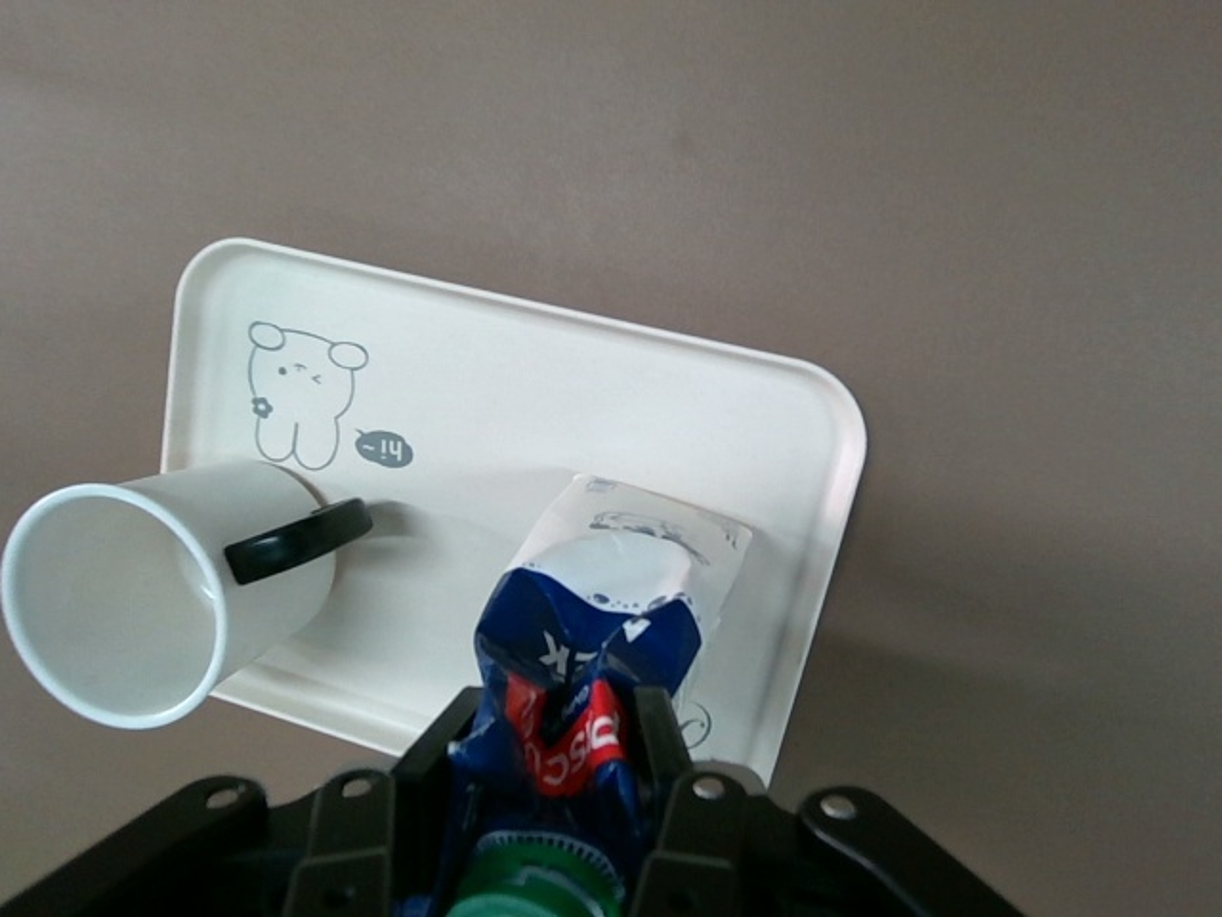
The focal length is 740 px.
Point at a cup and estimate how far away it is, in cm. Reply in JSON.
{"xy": [155, 583], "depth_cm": 33.4}
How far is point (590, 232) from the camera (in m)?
0.305
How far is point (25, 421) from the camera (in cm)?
36.8
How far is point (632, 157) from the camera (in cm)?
29.8
